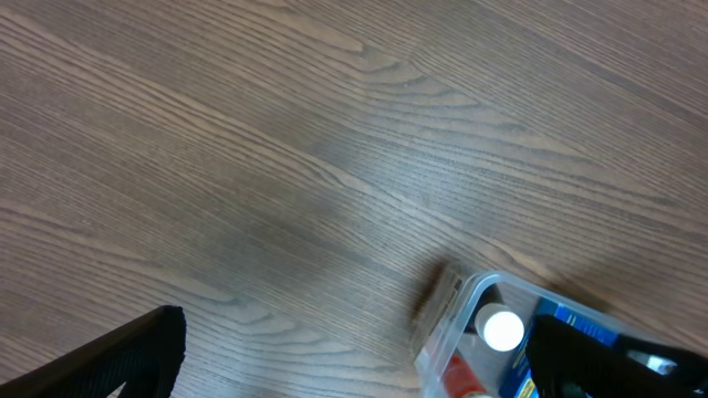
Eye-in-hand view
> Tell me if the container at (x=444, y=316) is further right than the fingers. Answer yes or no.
Yes
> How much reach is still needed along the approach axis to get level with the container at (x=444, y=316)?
Looks like 15.9 centimetres.
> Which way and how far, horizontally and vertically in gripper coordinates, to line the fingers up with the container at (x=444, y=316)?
Go 7.5 centimetres to the right and 15.1 centimetres down.
